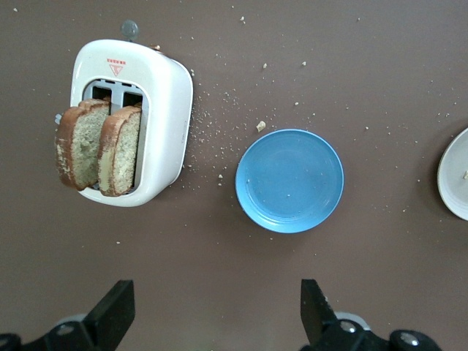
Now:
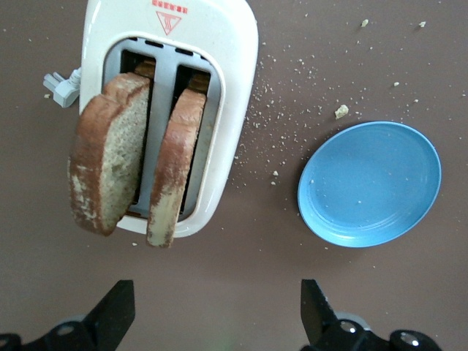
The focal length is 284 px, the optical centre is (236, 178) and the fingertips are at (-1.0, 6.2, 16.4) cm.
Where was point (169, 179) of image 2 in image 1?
[106, 143]
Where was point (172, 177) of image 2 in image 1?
[108, 141]
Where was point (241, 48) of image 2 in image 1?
[157, 80]
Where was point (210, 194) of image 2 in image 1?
[151, 172]
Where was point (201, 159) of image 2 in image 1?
[142, 148]
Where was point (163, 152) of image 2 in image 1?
[103, 129]
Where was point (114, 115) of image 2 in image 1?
[80, 114]
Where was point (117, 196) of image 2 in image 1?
[85, 166]
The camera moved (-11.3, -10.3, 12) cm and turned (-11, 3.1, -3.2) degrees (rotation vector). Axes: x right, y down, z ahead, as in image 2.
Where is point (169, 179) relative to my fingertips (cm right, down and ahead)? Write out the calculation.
In image 1: (106, 143)
Lens distortion: small
With the camera's turn undone = (106, 143) rotated by (11, -3.1, 3.2) degrees = (84, 75)
Disparity in y = 75 - 179 = -104 px
Pixels from centre = 75 - 178 = -103 px
Depth = (focal length * move down - pixels from centre * move ahead) / disparity = (284 * (-10.3) - (-103) * 12) / (-104) = (-2925.2 - (-1236)) / (-104) = -1689.2 / (-104) = 16.2 cm
Right of the camera = (x - centre x) * depth / focal length = (169 - 236) * 16.2 / 284 = -3.8 cm
Down from the camera = (y - centre y) * depth / focal length = (179 - 178) * 16.2 / 284 = 0.1 cm
From the fingertips = (right, down, depth) - fingertips = (-3.8, 0.1, 16.2) - (-1.0, 6.2, 16.4) = (-2.8, -6.1, -0.2) cm
Between the fingers? no
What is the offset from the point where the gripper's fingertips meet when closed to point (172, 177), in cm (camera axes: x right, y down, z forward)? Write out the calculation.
In image 1: (108, 141)
Lens distortion: small
With the camera's turn undone = (108, 141) rotated by (11, -3.1, 3.2) degrees = (86, 73)
Disparity in y = 73 - 177 = -104 px
Pixels from centre = 73 - 178 = -105 px
Depth = (focal length * move down - pixels from centre * move ahead) / disparity = (284 * (-10.3) - (-105) * 12) / (-104) = (-2925.2 - (-1260)) / (-104) = -1665.2 / (-104) = 16.0 cm
Right of the camera = (x - centre x) * depth / focal length = (172 - 236) * 16.0 / 284 = -3.6 cm
Down from the camera = (y - centre y) * depth / focal length = (177 - 178) * 16.0 / 284 = -0.1 cm
From the fingertips = (right, down, depth) - fingertips = (-3.6, -0.1, 16.0) - (-1.0, 6.2, 16.4) = (-2.6, -6.3, -0.4) cm
Between the fingers? no
